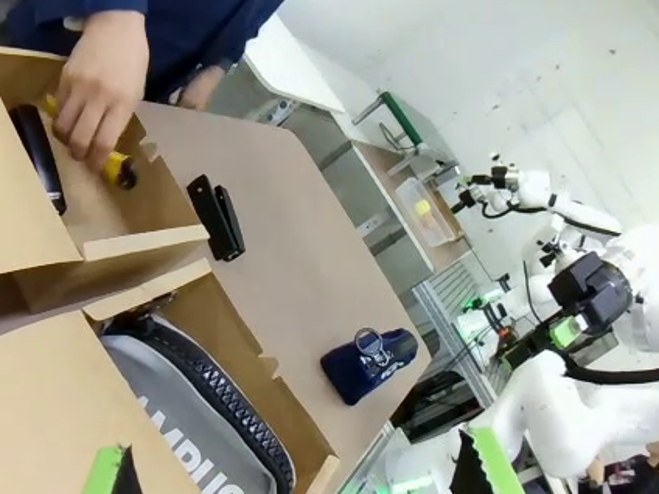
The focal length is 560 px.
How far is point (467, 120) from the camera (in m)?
3.30
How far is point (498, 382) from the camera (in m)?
2.12
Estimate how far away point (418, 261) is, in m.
2.20
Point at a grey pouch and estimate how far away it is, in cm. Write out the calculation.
Location: (233, 457)
Endpoints: (169, 445), (241, 393)
Apparent size = sqrt((241 - 169)**2 + (445 - 393)**2) = 89 px
Real size ~ 6.4 cm
Depth = focal length * real size / apparent size = 560 * 6.4 / 89 = 40.3 cm
